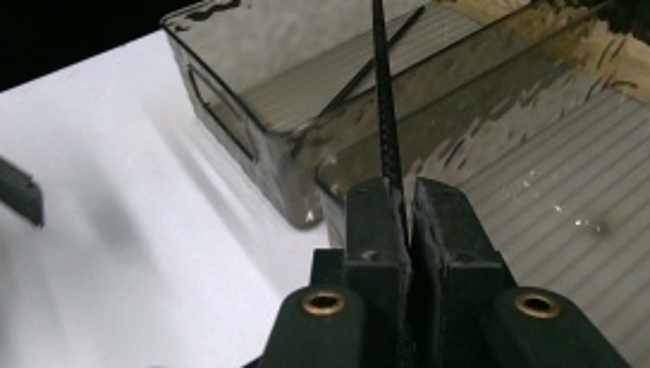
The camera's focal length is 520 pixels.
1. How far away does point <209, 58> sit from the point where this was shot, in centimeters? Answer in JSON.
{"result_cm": 37.7}
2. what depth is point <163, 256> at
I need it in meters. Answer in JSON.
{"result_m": 0.306}
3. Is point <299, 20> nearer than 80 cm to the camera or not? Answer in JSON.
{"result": true}
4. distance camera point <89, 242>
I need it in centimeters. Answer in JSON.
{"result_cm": 32.2}
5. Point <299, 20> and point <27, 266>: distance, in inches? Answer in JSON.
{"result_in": 9.9}
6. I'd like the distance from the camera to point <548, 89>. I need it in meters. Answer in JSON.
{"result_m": 0.311}
